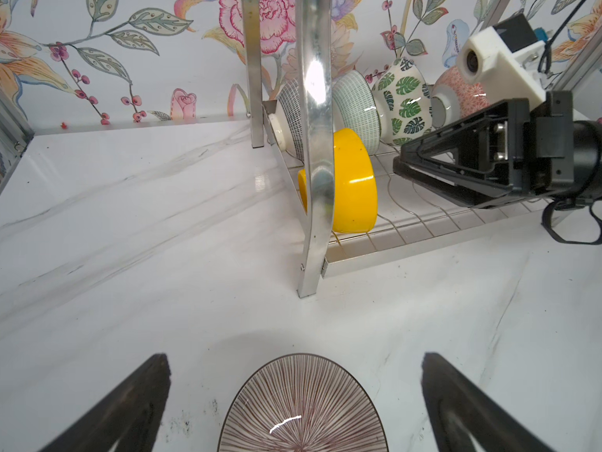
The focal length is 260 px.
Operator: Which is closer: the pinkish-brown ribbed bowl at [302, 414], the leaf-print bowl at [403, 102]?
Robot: pinkish-brown ribbed bowl
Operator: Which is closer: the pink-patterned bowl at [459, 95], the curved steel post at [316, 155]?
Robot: curved steel post
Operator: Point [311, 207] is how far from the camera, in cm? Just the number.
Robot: 19.5
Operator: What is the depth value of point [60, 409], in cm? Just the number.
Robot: 22.5
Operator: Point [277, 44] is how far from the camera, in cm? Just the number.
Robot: 46.3
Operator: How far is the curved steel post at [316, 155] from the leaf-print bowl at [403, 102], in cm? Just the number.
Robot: 23.5
